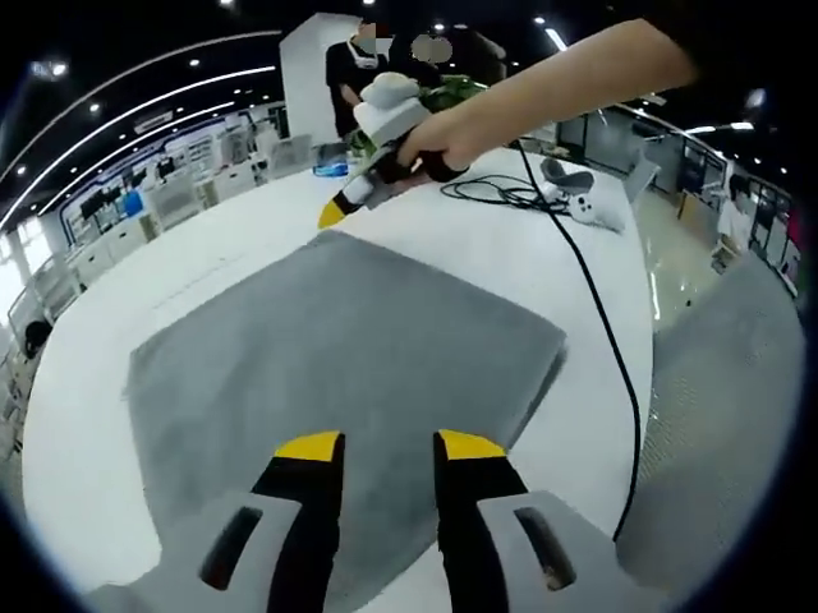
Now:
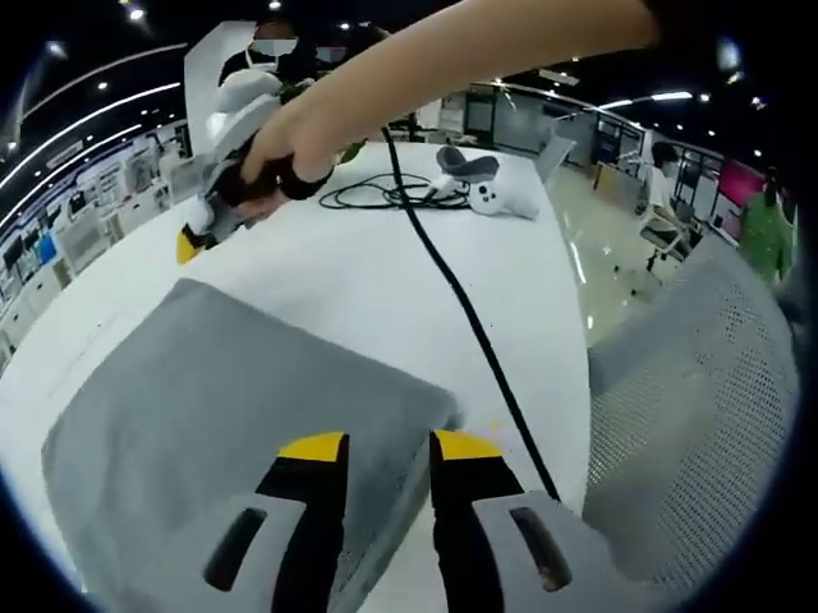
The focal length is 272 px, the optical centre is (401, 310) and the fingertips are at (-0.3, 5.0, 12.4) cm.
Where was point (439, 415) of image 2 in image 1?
[554, 348]
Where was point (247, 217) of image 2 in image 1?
[396, 192]
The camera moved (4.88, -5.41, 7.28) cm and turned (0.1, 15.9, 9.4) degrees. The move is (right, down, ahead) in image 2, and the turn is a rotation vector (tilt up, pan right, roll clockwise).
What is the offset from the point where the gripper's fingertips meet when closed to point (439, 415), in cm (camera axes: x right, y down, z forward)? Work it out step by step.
Same point in image 1: (554, 348)
Lens distortion: significant, but it mostly cancels in the depth
With the camera's turn undone = (554, 348) rotated by (-0.1, -15.9, -9.4) degrees = (470, 327)
Parallax in y = 327 - 415 = -88 px
Pixels from centre = 327 - 310 = 17 px
Depth = (focal length * move down - pixels from centre * move ahead) / parallax = (272 * (-5.41) - 17 * 7.28) / (-88) = (-1471.52 - 123.76) / (-88) = -1595.28 / (-88) = 18.1 cm
Right of the camera ~ 2.6 cm
Down from the camera ~ 7.4 cm
From the fingertips = (right, down, depth) - fingertips = (2.6, 7.4, 18.1) - (-0.3, 5.0, 12.4) = (2.9, 2.4, 5.7) cm
Would closing now pinch that exact spot? no
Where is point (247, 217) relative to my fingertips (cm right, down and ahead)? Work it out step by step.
Same point in image 1: (396, 192)
Lens distortion: too large to triangulate
Estimated depth ~ 20.3 cm
Right of the camera ~ -13.7 cm
Down from the camera ~ -8.3 cm
From the fingertips = (right, down, depth) - fingertips = (-13.7, -8.3, 20.3) - (-0.3, 5.0, 12.4) = (-13.4, -13.3, 7.9) cm
Would closing now pinch that exact spot? no
